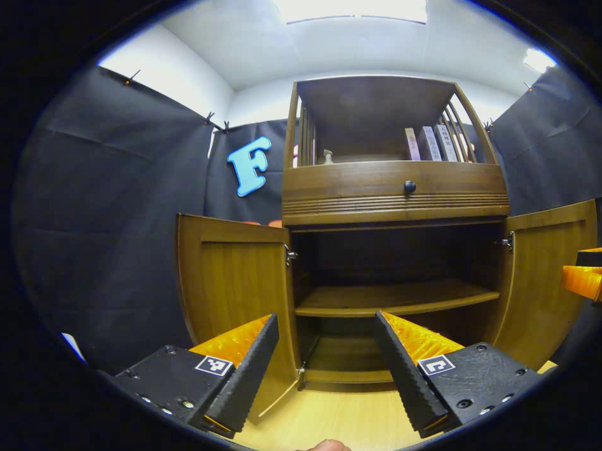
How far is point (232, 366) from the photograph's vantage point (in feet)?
0.235

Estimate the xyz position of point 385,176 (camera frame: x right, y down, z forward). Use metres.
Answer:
(0.184, -0.124, 0.410)

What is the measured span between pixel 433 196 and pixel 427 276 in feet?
1.505

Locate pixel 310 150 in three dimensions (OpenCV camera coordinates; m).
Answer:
(0.030, -0.332, 0.748)

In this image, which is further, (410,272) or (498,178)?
(410,272)

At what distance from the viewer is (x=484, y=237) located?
40.5 centimetres

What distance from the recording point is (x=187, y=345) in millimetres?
708

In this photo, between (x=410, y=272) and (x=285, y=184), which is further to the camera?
(x=410, y=272)

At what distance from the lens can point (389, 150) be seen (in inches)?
32.03

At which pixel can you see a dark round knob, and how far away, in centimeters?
[409, 185], 37.8 centimeters

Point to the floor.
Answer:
[340, 421]

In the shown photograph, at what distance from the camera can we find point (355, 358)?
1.816 ft

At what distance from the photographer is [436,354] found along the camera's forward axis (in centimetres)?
6.7

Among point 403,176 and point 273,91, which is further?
point 273,91

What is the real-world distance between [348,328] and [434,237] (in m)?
0.572

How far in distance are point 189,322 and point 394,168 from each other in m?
0.489

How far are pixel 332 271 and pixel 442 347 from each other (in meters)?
0.704

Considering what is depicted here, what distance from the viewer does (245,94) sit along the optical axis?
188.1 centimetres

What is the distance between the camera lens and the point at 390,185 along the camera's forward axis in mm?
404
